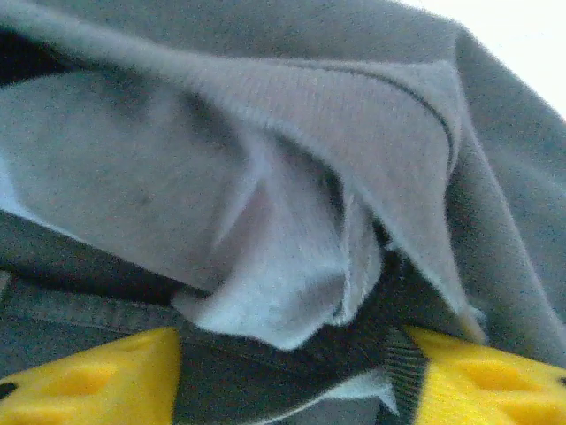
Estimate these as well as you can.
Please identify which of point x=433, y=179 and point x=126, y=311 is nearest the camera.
point x=433, y=179
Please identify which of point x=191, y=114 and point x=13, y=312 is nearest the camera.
point x=191, y=114
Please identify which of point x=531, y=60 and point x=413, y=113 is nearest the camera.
point x=413, y=113
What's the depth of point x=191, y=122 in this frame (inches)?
3.0
